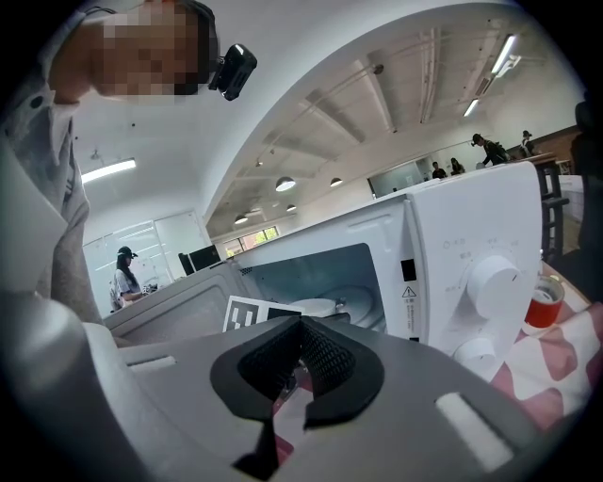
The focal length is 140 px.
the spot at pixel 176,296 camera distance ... 0.7 ft
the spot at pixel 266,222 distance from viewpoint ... 20.0 ft
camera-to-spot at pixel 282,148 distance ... 12.2 ft
